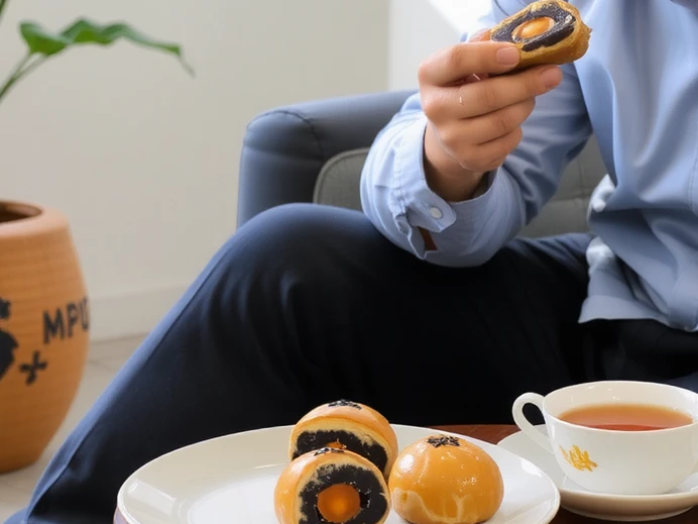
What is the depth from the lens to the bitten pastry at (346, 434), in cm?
150.0
